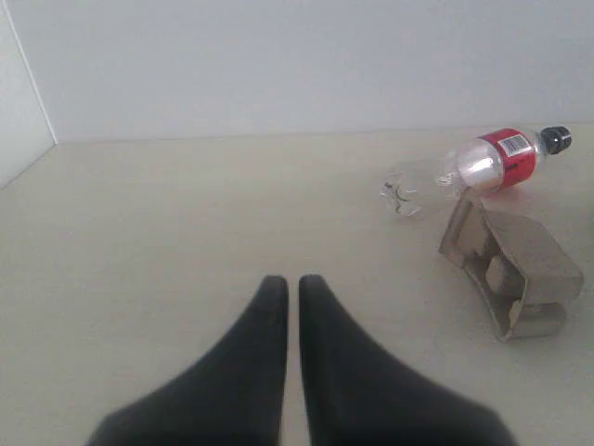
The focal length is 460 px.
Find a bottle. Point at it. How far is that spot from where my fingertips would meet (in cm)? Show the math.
Where the fingertips would meet: at (301, 324), depth ≈ 12.0 cm
Bottle: at (497, 160), depth ≈ 47.1 cm
Forward = object depth - fingertip depth = 47.1 - 12.0 = 35.1 cm
Right of the fingertips ≈ 20.6 cm
Down from the fingertips ≈ -7.5 cm
Straight-line distance = sqrt(forward^2 + right^2 + down^2) = sqrt(35.1^2 + 20.6^2 + (-7.5)^2) = 41.4 cm
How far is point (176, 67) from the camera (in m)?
0.63
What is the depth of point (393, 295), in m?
0.39
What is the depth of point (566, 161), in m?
0.57
